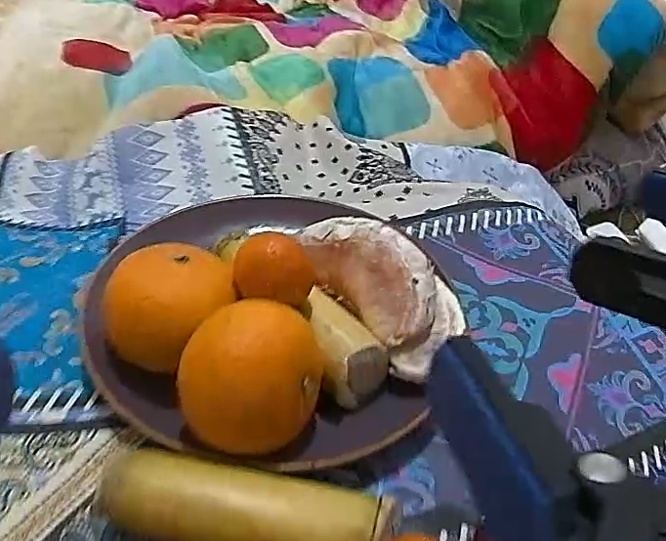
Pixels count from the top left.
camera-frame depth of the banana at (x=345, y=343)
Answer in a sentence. The banana at (x=345, y=343) has a depth from the camera of 26.2 centimeters.
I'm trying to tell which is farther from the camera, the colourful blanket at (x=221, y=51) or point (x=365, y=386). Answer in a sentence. Of the colourful blanket at (x=221, y=51) and point (x=365, y=386), the more distant from the viewpoint is the colourful blanket at (x=221, y=51).
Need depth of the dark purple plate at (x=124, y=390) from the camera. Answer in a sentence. In camera coordinates, the dark purple plate at (x=124, y=390) has a depth of 25.9 centimeters.
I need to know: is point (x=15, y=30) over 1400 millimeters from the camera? Nope.
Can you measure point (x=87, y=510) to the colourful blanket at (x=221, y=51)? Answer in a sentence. The actual distance between point (x=87, y=510) and the colourful blanket at (x=221, y=51) is close to 60.6 centimeters.
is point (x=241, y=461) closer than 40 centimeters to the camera Yep.
